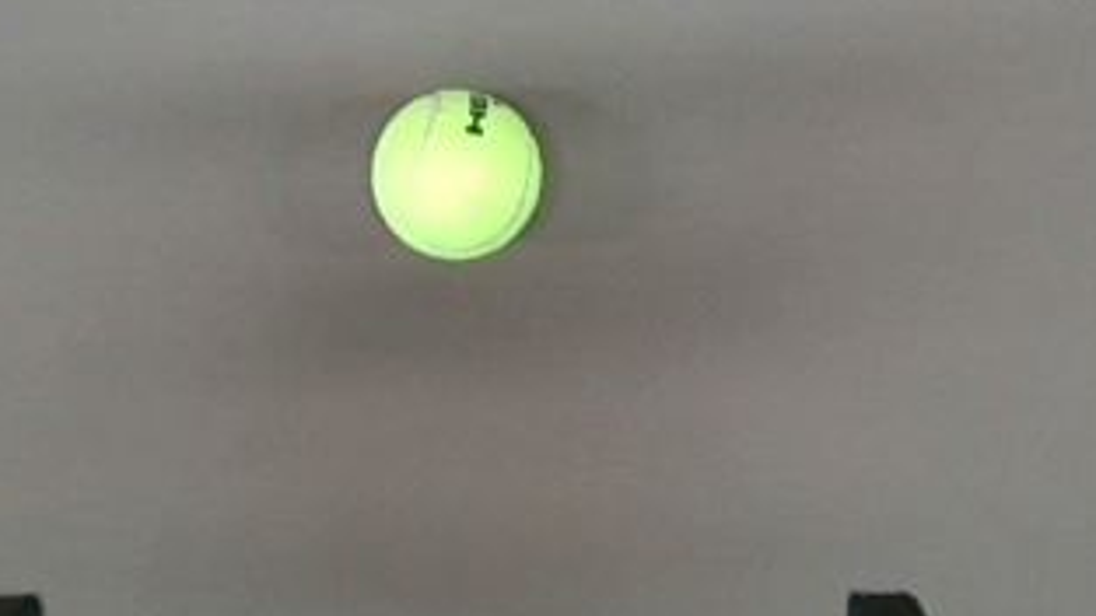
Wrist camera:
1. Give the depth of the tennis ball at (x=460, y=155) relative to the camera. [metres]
0.49
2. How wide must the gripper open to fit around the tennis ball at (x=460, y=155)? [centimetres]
6
